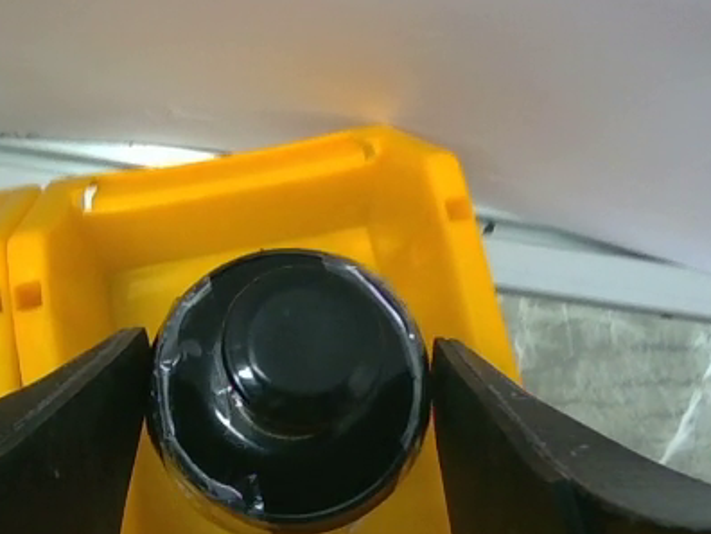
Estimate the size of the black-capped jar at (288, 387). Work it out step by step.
Physical span ~ 5.2 cm
Edge pixels: (170, 316), (410, 461)
Span in the image = sqrt((410 - 170)**2 + (461 - 316)**2) = 280 px
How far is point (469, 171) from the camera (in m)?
0.247
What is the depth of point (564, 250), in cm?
27.8
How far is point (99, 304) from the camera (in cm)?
22.9
